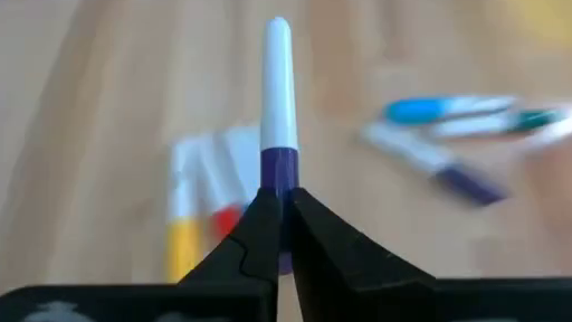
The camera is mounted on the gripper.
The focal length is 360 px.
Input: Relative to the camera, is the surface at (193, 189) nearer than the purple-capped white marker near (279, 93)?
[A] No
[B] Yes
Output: [A]
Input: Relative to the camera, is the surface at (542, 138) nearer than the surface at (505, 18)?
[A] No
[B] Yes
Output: [B]
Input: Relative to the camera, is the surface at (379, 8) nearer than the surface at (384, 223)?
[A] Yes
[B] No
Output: [B]
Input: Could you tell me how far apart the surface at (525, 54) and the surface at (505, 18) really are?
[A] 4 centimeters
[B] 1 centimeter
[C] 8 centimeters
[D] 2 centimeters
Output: [A]
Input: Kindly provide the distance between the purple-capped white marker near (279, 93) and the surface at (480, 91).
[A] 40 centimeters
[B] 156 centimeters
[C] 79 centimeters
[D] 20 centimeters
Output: [D]
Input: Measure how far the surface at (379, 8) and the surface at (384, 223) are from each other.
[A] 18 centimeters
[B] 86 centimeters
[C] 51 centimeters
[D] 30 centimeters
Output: [A]
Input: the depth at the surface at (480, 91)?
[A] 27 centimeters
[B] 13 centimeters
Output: [A]
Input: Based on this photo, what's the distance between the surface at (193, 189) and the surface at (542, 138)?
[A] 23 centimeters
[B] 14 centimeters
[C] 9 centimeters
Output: [A]
